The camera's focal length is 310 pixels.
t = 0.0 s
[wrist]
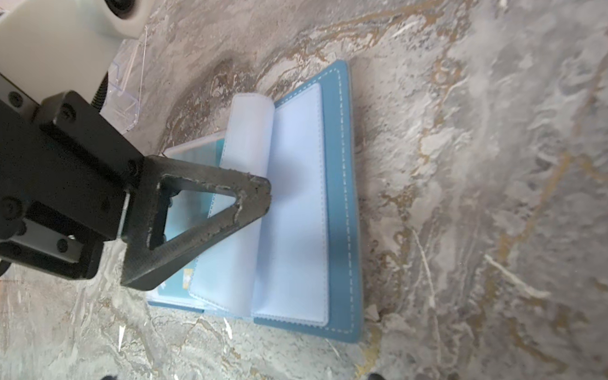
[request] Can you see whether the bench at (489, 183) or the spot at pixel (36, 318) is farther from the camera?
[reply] The spot at pixel (36, 318).
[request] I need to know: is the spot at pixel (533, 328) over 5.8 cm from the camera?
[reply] Yes.
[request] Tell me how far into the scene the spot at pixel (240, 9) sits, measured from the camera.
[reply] 21.6 cm.
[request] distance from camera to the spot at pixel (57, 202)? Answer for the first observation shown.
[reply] 11.0 cm.
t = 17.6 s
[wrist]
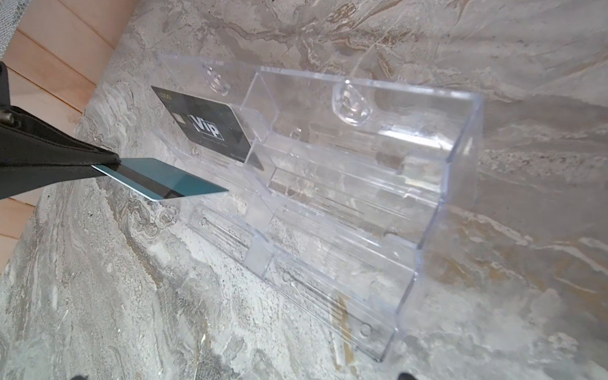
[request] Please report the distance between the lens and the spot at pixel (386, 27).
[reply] 26.7 cm.
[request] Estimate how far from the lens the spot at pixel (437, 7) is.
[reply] 25.5 cm.
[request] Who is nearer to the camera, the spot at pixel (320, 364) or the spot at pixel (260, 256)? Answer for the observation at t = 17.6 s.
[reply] The spot at pixel (320, 364).
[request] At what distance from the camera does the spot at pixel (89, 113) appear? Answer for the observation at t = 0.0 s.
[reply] 12.5 cm.
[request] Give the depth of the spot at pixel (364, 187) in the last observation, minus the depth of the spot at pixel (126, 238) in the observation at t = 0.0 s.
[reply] 8.9 cm.
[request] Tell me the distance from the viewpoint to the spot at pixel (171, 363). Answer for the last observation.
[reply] 23.7 cm.
